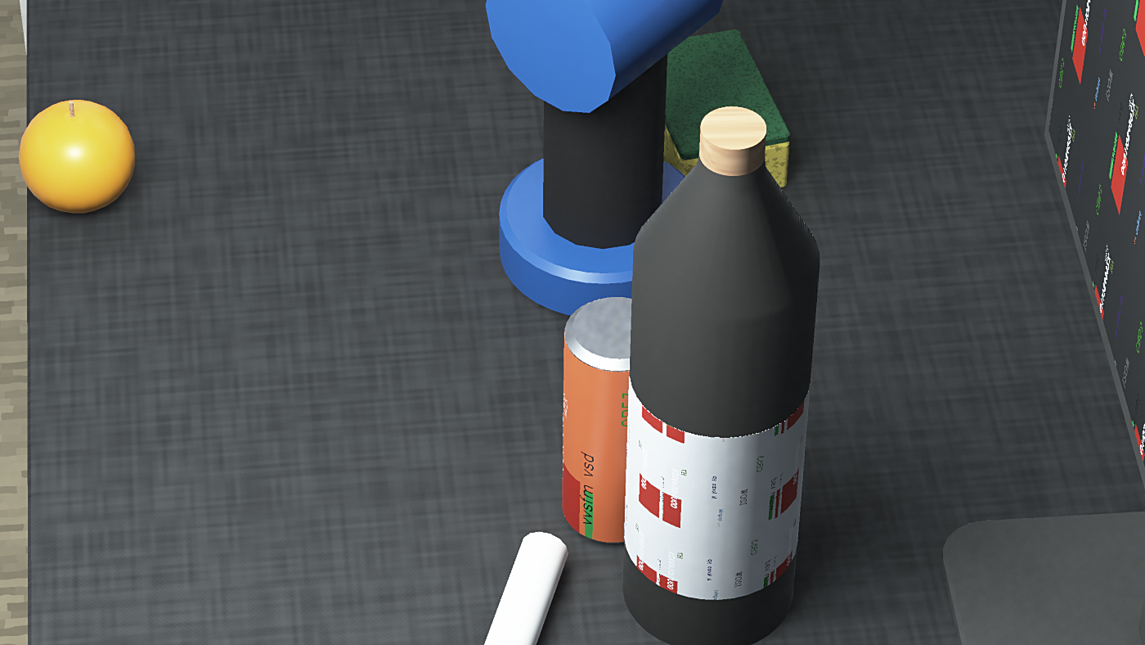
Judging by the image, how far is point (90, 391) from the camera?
1.896 m

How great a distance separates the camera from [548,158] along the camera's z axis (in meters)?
1.913

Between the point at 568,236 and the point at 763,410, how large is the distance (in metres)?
0.311

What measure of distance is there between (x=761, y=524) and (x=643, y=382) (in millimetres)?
102

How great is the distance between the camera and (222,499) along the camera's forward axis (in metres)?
1.839

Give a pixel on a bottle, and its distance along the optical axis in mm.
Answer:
(718, 396), 1640 mm

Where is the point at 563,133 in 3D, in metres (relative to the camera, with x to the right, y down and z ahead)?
(-0.005, -0.102, 1.886)

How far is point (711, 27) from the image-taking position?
2130 millimetres

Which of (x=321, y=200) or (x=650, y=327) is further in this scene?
(x=321, y=200)

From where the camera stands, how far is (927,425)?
1885 millimetres

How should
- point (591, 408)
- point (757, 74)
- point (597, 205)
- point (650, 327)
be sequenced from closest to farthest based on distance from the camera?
point (650, 327)
point (591, 408)
point (597, 205)
point (757, 74)

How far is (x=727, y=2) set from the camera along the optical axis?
2.147 meters

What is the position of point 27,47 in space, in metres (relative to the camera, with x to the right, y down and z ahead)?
(-0.330, -0.166, 2.111)

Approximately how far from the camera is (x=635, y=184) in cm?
190.6

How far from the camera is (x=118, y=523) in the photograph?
1.826 metres

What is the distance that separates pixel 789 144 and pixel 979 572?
35.7 cm

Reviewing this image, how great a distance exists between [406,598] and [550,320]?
220 millimetres

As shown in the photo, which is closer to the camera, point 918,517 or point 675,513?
point 675,513
